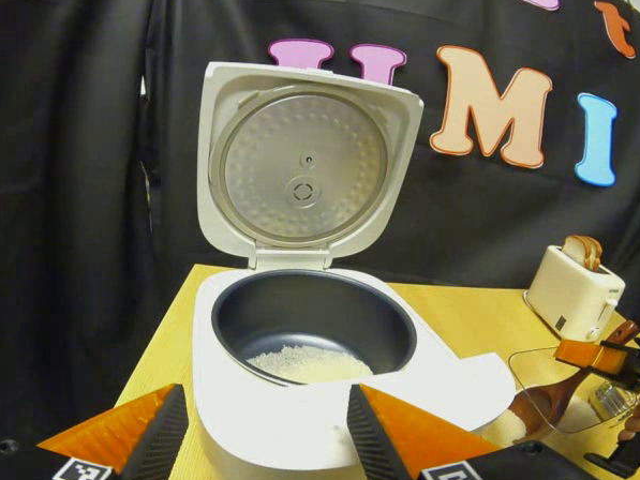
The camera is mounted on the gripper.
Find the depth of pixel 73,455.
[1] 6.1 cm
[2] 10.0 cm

1

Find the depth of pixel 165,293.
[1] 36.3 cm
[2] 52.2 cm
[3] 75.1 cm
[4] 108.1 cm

3

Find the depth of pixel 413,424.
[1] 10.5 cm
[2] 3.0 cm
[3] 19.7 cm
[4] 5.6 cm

1

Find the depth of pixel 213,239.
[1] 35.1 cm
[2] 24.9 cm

1

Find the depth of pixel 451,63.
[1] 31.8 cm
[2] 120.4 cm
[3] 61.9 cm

3

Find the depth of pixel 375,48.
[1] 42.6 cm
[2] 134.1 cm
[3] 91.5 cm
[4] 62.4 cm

4

